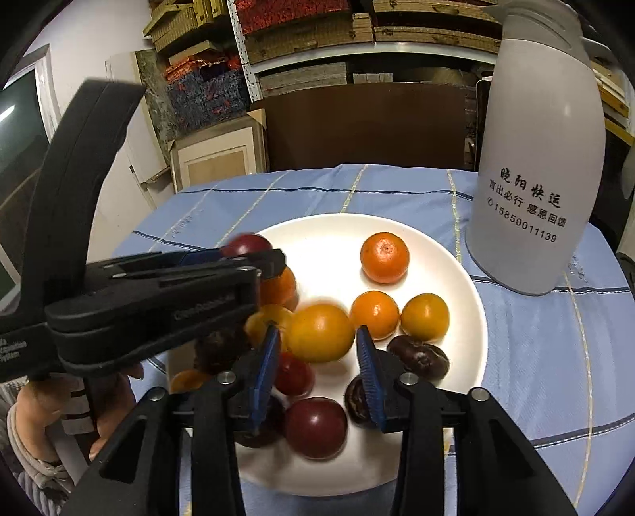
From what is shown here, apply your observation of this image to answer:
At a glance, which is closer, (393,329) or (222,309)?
(222,309)

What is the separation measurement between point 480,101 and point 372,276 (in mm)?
877

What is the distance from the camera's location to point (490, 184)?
174mm

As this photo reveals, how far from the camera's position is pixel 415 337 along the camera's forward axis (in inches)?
6.22

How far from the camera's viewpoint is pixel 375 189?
36.0 centimetres

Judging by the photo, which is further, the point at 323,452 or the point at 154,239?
the point at 154,239

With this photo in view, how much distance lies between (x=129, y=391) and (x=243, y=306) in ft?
0.27

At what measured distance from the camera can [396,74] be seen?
707 mm

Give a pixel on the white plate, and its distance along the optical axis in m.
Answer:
(330, 246), 0.260 m

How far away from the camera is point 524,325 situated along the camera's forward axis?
0.16 m

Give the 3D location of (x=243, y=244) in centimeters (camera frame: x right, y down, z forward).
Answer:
(-5.1, -1.7, 15.8)

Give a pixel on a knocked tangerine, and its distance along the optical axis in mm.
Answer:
[384, 257], 202 mm

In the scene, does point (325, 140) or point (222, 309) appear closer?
point (222, 309)

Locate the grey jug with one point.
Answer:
(540, 159)

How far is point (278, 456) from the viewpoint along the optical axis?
0.406ft

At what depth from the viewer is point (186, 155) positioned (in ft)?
3.54

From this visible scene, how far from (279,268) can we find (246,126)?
1031 mm

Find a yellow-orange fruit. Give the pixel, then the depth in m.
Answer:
(320,334), 0.111 m

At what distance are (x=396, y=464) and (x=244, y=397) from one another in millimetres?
103

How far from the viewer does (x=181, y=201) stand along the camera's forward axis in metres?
0.49

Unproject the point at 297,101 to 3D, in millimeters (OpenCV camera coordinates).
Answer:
(-90, -699, 832)
